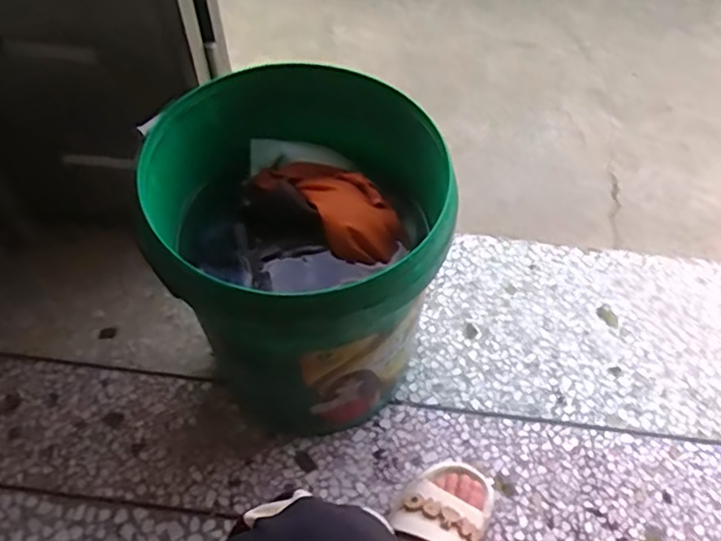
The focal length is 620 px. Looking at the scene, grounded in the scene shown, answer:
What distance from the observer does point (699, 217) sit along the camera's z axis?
1.082m

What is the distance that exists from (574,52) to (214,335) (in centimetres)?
117.7

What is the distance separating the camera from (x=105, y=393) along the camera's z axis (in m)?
0.912

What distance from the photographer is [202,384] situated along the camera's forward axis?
2.967 ft

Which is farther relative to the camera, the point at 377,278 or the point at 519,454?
the point at 519,454

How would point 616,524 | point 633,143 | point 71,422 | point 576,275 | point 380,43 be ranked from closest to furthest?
point 616,524
point 71,422
point 576,275
point 633,143
point 380,43

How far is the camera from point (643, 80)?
4.471 feet

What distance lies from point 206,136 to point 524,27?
1037mm

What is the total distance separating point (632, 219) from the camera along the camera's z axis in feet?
3.496

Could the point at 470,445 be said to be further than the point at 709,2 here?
No

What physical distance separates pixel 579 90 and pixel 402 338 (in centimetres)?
88.6

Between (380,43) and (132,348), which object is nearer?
(132,348)

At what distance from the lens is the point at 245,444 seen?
0.837 m

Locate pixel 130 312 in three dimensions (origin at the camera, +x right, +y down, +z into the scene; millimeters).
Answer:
(-367, 67, 996)

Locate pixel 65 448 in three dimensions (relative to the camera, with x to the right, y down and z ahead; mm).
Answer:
(-404, 245, 859)

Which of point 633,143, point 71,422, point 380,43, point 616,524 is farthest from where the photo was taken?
point 380,43

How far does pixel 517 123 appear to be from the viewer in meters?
1.274

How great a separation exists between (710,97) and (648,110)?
5.80 inches

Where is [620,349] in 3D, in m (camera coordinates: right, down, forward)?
(0.390, 0.119, 0.915)

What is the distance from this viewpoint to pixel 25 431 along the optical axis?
2.884ft

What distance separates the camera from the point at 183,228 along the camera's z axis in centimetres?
67.7

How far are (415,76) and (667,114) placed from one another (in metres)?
0.579

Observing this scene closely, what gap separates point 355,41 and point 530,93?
0.460 meters
